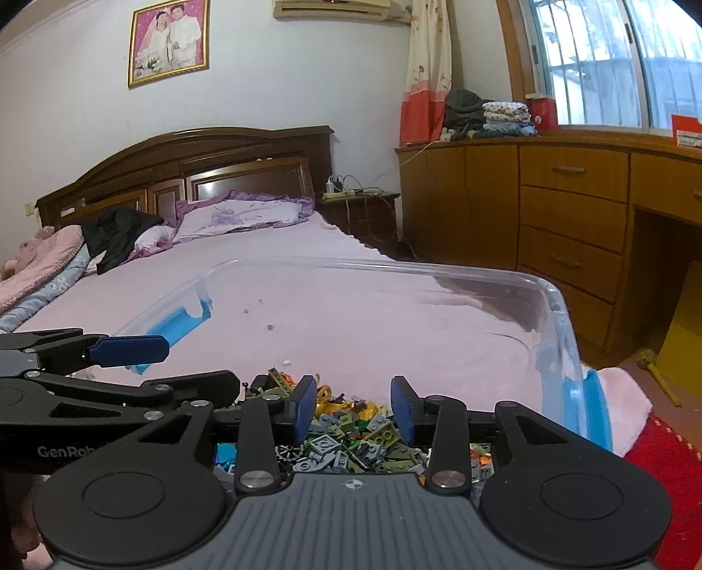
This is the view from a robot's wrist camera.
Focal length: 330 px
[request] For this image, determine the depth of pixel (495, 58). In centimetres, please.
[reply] approximately 138.9 centimetres
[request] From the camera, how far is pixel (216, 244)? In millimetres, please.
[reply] approximately 1077 millimetres
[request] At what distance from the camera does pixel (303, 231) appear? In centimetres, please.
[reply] approximately 115.6 centimetres
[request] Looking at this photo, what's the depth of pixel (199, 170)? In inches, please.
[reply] approximately 67.1 inches
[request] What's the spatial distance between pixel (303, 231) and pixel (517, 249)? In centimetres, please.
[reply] approximately 87.4 centimetres
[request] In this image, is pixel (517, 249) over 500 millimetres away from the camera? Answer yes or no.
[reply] yes
